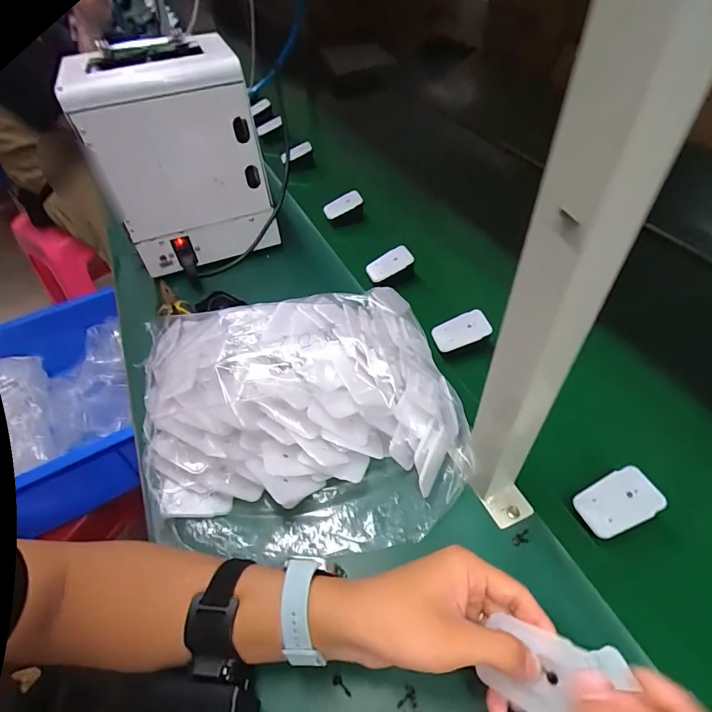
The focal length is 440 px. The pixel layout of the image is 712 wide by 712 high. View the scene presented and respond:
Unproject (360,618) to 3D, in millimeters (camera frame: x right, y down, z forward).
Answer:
(3, 169, 281)

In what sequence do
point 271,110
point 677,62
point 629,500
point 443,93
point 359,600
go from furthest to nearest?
1. point 443,93
2. point 271,110
3. point 629,500
4. point 359,600
5. point 677,62

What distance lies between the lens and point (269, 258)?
724 millimetres

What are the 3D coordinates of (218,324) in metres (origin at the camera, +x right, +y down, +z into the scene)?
(-0.154, -0.035, 0.488)

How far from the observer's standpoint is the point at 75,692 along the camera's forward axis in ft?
1.490

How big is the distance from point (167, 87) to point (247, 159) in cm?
13.3

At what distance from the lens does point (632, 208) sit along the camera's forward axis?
0.210 m

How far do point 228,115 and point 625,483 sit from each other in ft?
2.049

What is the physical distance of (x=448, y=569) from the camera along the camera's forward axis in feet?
0.973

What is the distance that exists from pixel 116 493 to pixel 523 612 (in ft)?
2.182

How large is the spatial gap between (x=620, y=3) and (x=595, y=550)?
677mm

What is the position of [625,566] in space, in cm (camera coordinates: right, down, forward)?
(38.0, 29.7, 61.6)

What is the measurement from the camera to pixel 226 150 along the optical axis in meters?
0.605

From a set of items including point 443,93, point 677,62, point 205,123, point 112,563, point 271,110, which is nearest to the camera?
point 677,62

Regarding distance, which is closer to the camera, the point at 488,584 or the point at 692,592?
the point at 488,584

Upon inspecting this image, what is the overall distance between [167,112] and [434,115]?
43.28 inches

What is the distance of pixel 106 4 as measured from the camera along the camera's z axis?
4.407 ft

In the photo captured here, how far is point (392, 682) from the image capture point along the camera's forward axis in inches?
13.27

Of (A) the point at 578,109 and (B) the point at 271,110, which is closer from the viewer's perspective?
(A) the point at 578,109

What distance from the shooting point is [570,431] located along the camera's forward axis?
68.2 centimetres

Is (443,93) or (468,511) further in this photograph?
(443,93)

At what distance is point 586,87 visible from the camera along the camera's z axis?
7.29 inches

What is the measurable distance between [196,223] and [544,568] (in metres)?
0.629
